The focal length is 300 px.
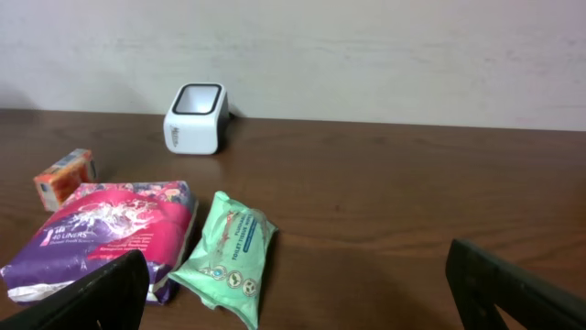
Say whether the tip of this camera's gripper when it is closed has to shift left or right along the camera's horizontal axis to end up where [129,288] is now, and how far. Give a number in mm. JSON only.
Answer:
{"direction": "left", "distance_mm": 46}

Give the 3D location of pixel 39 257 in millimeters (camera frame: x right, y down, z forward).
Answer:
(-206, 77, 242)

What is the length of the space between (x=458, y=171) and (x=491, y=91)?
0.665 ft

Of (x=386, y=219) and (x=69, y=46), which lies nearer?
(x=386, y=219)

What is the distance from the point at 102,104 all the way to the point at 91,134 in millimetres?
118

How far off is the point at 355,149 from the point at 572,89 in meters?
0.391

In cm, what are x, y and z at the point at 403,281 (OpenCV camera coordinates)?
(10.5, 11.0, 27.6)

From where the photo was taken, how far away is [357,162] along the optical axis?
0.457 meters

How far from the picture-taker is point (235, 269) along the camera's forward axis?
0.815ft

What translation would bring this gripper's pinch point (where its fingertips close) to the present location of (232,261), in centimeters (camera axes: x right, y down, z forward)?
(-4.9, 4.8, 15.7)

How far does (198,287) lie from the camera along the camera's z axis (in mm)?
233

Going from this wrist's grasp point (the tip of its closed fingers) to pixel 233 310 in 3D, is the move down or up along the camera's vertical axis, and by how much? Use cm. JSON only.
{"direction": "down", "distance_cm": 8.1}

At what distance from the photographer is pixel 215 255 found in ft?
0.853

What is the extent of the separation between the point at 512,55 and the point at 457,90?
9.4 centimetres

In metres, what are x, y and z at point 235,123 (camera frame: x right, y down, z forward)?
(-0.108, -0.080, 0.590)

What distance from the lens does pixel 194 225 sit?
31.3 cm

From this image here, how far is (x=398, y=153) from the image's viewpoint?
477 millimetres

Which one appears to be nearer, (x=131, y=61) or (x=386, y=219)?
(x=386, y=219)

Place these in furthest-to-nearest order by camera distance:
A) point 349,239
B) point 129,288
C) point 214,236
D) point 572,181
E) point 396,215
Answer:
point 572,181 > point 396,215 > point 349,239 > point 214,236 > point 129,288

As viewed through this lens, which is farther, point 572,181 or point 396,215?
point 572,181

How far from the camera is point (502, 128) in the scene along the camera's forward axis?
552 millimetres

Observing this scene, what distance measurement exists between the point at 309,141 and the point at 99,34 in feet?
1.484

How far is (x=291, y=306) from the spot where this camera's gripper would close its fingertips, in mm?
185

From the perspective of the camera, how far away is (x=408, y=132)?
542mm

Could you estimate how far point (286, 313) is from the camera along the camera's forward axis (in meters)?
0.253

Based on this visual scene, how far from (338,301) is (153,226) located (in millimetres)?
178

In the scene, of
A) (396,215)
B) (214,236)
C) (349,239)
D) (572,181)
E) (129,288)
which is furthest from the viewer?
(572,181)
